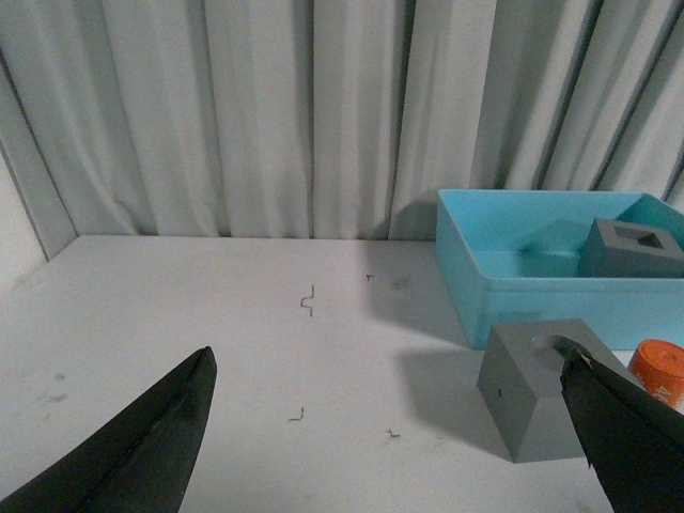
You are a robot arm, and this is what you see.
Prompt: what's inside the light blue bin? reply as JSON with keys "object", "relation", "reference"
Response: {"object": "grey block with a rectangular hole", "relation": "in", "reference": "light blue bin"}

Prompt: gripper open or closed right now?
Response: Open, jaws wide apart

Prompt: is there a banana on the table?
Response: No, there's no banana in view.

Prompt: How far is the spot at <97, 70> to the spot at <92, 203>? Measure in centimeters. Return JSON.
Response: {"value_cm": 20.5}

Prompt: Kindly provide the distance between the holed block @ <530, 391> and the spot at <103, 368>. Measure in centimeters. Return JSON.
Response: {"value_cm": 41.9}

